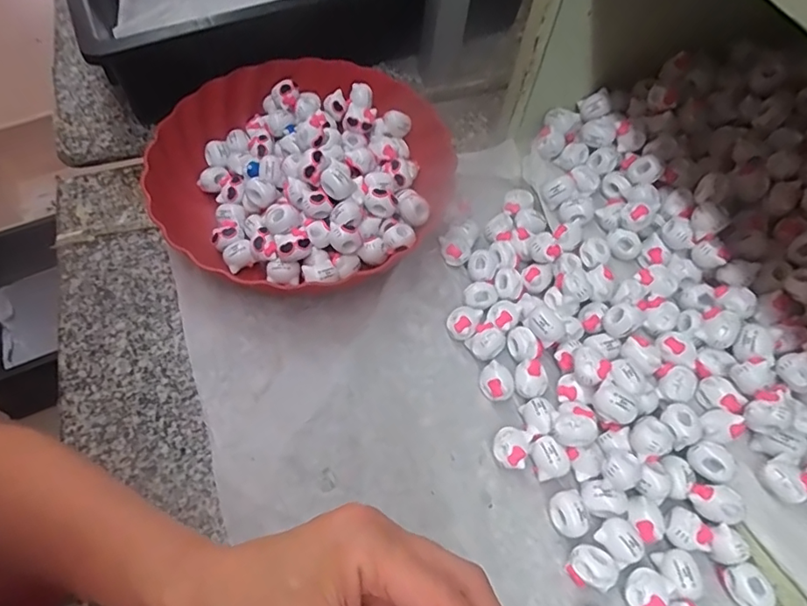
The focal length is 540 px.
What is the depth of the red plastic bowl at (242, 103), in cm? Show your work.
Edges: (141, 174), (455, 174)
Physical size ~ 26.5 cm
Size in pixels = 455 - 141 = 314 px
Depth = focal length * physical size / size in pixels = 540 * 26.5 / 314 = 45.6 cm
